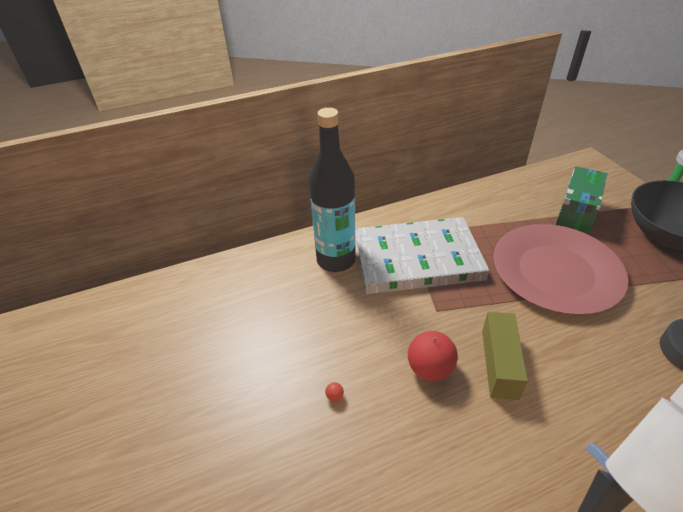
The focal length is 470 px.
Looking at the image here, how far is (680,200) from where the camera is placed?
3.117ft

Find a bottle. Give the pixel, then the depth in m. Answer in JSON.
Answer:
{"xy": [332, 199], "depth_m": 0.768}

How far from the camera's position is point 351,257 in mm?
877

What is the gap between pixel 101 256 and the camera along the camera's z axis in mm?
1073

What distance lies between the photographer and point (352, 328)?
0.788 metres

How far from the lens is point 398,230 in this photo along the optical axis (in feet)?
3.019

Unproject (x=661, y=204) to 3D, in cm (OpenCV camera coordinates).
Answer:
(64.7, -10.5, 96.0)

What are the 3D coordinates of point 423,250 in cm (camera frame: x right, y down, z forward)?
(15.1, -1.0, 87.8)

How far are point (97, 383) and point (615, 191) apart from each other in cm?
107.3

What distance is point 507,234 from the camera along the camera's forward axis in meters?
0.916

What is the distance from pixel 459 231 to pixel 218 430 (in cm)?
55.4

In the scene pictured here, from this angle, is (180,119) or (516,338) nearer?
(516,338)

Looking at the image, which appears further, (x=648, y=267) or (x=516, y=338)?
(x=648, y=267)

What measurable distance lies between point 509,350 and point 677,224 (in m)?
0.531

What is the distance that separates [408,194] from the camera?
131.9cm

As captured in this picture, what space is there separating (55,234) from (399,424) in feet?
2.658

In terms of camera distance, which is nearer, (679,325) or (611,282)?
(679,325)

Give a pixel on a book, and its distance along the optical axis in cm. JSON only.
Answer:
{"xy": [418, 255], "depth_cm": 86.9}

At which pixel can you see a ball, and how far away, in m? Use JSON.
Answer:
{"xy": [334, 392], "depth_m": 0.677}

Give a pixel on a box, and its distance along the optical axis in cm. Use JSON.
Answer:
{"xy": [582, 200], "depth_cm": 89.3}

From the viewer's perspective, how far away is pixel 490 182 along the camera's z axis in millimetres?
1074
